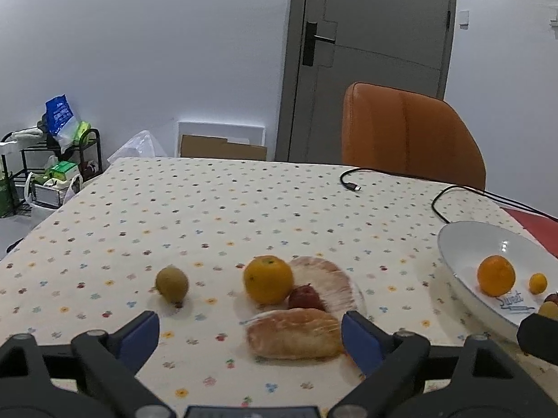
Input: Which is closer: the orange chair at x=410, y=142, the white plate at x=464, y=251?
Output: white plate
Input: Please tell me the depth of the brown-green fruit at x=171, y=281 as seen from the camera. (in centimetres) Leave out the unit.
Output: 24.5
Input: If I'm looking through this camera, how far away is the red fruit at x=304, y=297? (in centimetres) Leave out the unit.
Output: 24.6
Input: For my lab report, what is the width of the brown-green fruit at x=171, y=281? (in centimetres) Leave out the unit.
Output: 2.7
